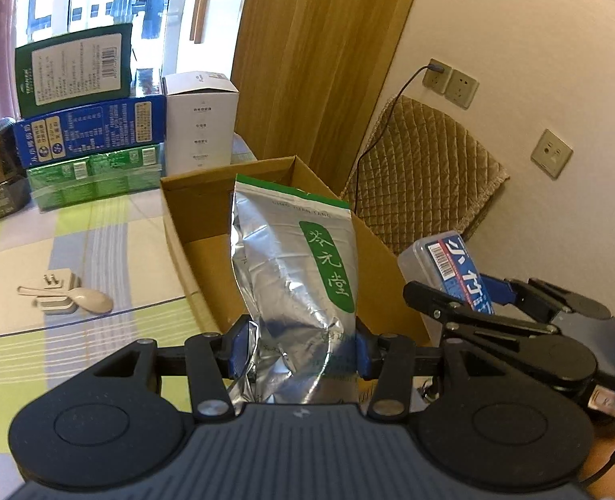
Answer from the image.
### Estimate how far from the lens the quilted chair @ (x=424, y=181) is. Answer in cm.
The quilted chair @ (x=424, y=181) sits about 74.8 cm away.

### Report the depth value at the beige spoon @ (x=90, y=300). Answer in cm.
31.1 cm from the camera.

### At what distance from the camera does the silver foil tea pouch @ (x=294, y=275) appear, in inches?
5.1 in or so.

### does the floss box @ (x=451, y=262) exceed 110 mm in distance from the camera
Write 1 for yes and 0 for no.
1

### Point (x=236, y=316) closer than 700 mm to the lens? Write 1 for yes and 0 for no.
1

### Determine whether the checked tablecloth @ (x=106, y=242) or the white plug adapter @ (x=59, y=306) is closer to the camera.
The white plug adapter is the nearer one.

